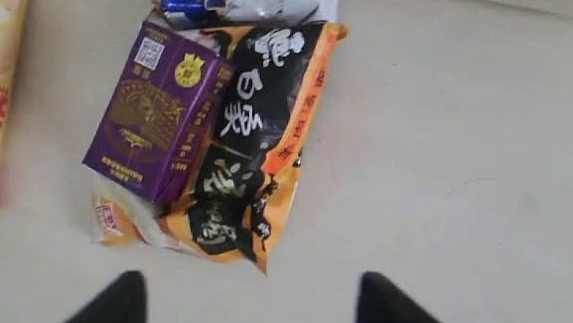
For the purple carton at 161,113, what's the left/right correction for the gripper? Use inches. Just about 1.8 inches left.
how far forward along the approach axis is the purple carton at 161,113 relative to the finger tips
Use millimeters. 148 millimeters more.
